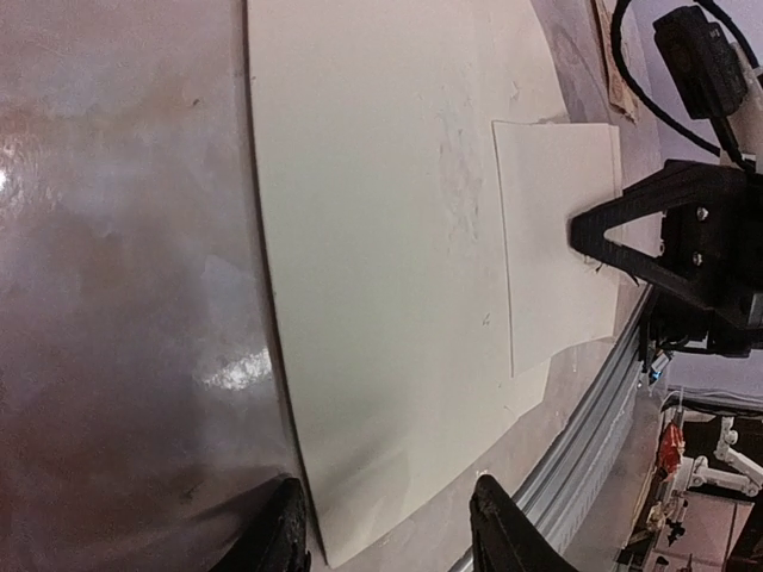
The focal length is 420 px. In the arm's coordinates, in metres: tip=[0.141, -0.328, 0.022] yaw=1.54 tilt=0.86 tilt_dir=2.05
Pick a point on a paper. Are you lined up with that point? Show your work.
Paper: at (560, 169)
Where the gripper would land if lowered straight down: (343, 472)
Offset right in the image: about 0.114 m
Offset up in the image: about 0.094 m
Image right, in the arm's axes = (cos(yaw), sin(yaw)) = (cos(1.54), sin(1.54)) = (0.031, 1.000)
Image up, in the arm's axes = (-sin(yaw), cos(yaw)) = (-1.000, 0.031)
Move = offset right * image right + offset up * image up = 0.114 * (0.031, 1.000) + 0.094 * (-1.000, 0.031) = (-0.090, 0.117) m
Goal = tip + move = (0.141, -0.328) + (-0.090, 0.117) = (0.051, -0.211) m
Distance to move = sqrt((-0.090)^2 + 0.117^2) = 0.148 m
Lined up (within 0.02 m)? 0.148 >= 0.02, so no
